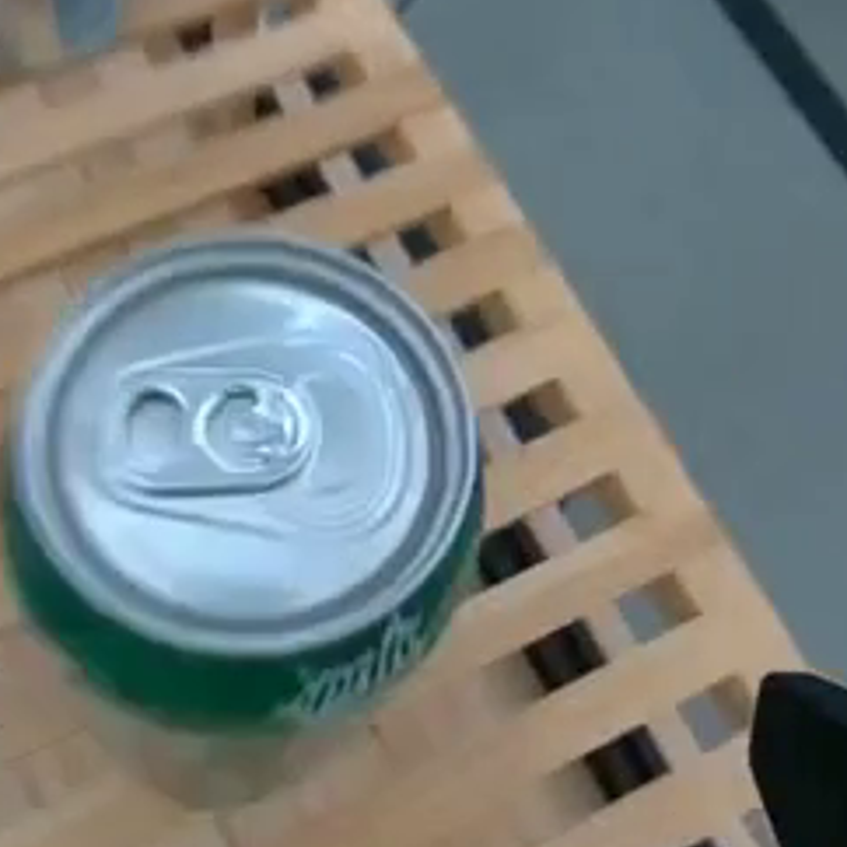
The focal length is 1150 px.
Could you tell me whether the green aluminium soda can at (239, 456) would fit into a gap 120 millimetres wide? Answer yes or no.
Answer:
Yes
